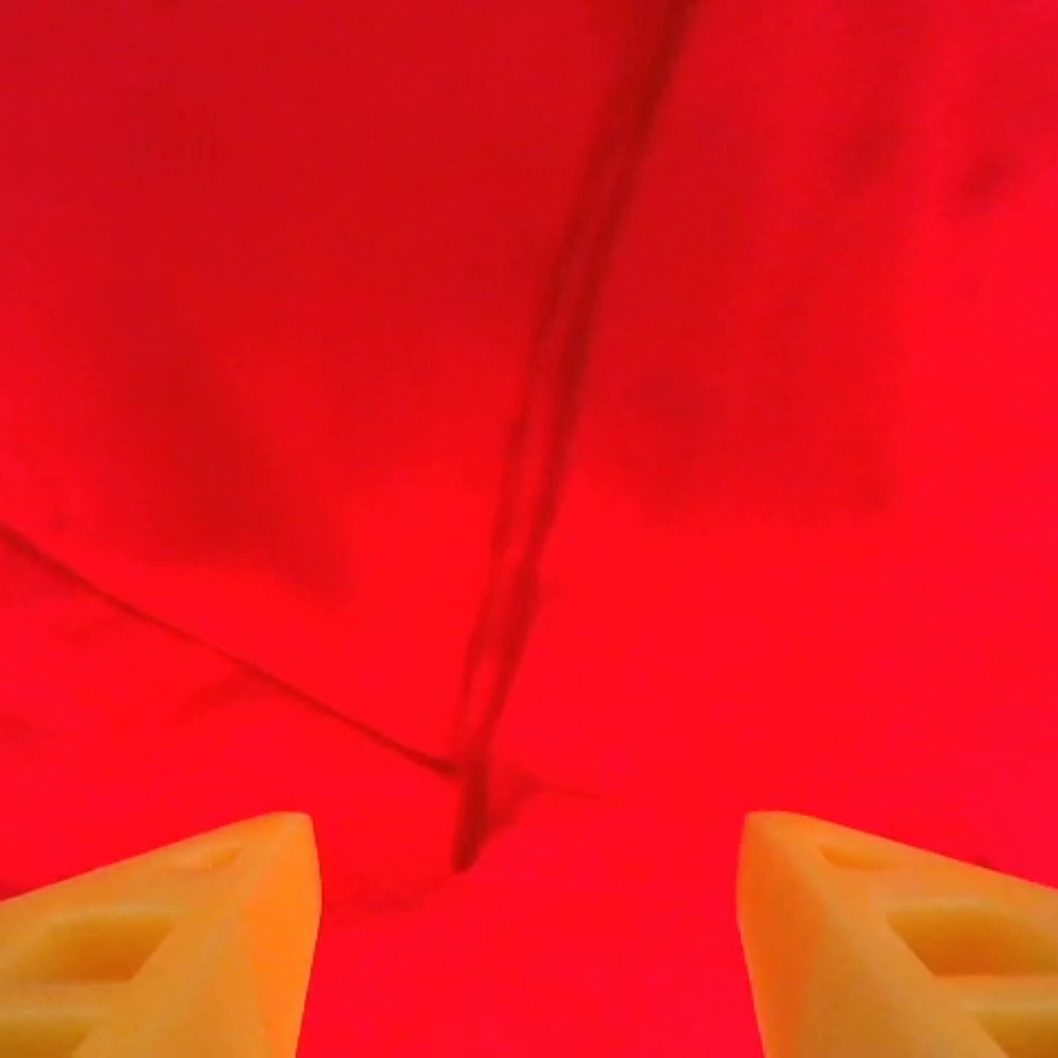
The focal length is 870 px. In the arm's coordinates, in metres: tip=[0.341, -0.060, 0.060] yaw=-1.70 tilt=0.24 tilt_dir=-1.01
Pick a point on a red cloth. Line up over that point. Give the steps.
Red cloth: pixel (188, 270)
Going straight down, the gripper lands at: (472, 679)
Gap right in the image ≈ -0.034 m
Gap up in the image ≈ 0.061 m
Image right, in the arm's axes = (cos(yaw), sin(yaw)) = (cos(-1.70), sin(-1.70)) = (-0.129, -0.992)
Image up, in the arm's axes = (-sin(yaw), cos(yaw)) = (0.992, -0.129)
Move = gap right × image right + gap up × image up = -0.034 × (-0.129, -0.992) + 0.061 × (0.992, -0.129) = (0.065, 0.026) m
New position = tip + move = (0.341, -0.060) + (0.065, 0.026) = (0.406, -0.034) m
Distance to move = √(0.065² + 0.026²) = 0.070 m
Lined up to begin with (within 0.02 m)? 0.070 ≥ 0.02, so no
